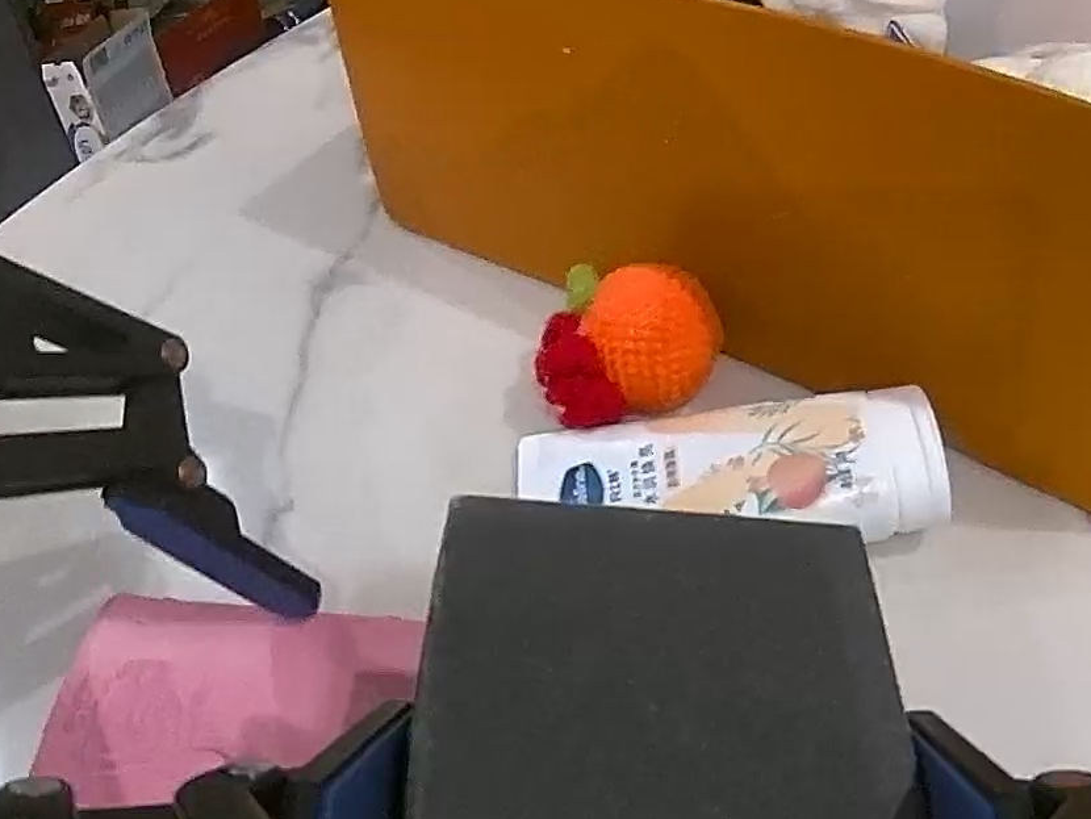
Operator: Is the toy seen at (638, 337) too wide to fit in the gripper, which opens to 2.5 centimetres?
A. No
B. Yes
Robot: B.
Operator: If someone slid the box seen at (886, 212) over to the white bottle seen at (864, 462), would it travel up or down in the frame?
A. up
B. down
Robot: B.
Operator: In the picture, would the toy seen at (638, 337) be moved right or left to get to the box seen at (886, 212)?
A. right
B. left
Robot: A.
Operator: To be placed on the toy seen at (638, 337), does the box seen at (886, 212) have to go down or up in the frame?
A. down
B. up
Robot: A.
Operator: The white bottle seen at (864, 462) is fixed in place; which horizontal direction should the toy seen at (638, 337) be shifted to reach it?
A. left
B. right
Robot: B.
